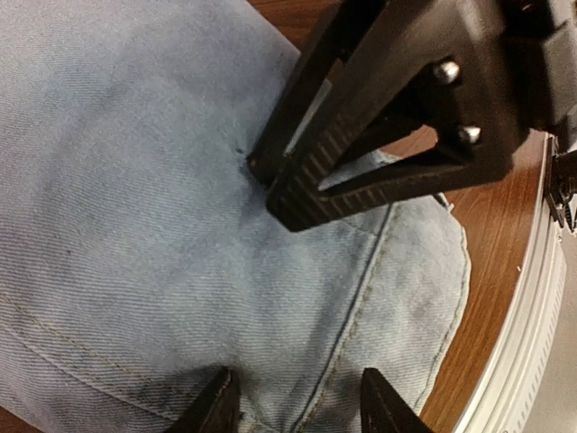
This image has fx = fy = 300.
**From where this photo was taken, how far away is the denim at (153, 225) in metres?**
about 0.098 metres

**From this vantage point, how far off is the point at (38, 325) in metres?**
about 0.069 metres

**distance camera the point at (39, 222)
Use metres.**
about 0.078 metres

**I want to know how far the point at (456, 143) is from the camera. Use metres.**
about 0.090 metres

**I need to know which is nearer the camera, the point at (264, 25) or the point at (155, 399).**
the point at (155, 399)

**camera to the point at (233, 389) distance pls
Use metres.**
about 0.087 metres

